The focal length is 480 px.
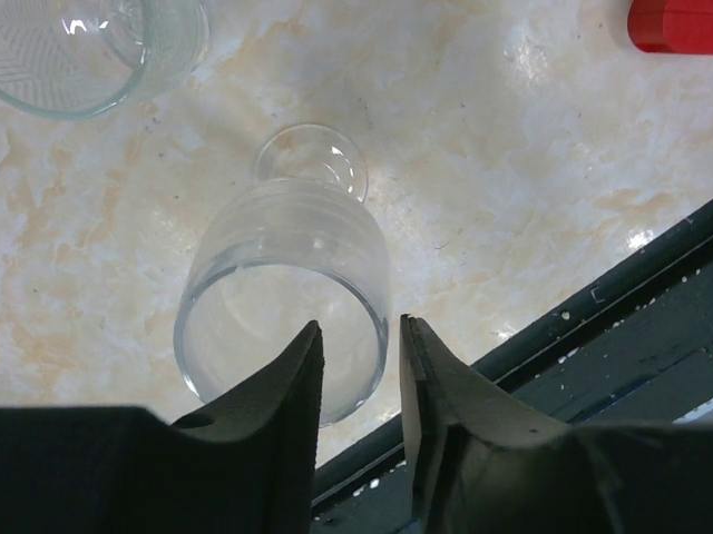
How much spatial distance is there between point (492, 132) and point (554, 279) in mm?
114

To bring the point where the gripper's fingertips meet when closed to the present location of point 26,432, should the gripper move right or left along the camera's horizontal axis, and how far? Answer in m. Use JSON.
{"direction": "left", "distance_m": 0.027}

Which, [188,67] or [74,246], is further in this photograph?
[74,246]

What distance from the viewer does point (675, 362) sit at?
0.358m

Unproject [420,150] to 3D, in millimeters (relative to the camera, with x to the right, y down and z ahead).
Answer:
(39, -70, 289)

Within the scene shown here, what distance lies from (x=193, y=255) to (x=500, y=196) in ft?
0.656

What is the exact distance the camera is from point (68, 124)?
0.273 metres

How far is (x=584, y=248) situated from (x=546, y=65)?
0.405ft

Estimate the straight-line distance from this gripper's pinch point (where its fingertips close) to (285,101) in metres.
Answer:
0.174

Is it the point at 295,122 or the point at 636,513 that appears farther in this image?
the point at 295,122

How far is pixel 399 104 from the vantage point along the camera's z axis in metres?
0.277

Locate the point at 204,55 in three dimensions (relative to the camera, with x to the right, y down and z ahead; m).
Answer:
(-0.082, -0.115, 0.261)

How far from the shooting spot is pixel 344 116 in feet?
0.913

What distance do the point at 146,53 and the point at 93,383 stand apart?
0.272 m

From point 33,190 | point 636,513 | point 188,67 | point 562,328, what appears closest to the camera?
point 636,513

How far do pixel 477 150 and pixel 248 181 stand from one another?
13.9 centimetres

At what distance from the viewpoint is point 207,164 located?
0.287m

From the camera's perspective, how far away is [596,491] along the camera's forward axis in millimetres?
31

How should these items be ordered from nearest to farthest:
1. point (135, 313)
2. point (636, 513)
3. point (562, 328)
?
1. point (636, 513)
2. point (135, 313)
3. point (562, 328)

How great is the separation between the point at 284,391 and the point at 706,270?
13.94 inches

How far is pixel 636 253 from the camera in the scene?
0.335 meters

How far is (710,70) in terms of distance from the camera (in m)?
0.276

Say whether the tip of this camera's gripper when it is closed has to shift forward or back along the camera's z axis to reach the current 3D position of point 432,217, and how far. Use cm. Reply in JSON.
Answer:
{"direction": "forward", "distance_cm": 15.8}

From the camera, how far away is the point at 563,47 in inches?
10.51

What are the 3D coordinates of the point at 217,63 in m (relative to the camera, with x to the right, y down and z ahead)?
(-0.076, -0.111, 0.264)

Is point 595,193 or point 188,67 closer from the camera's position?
point 188,67

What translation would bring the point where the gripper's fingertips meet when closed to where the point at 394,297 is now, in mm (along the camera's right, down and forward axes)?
(23, 2, 181)
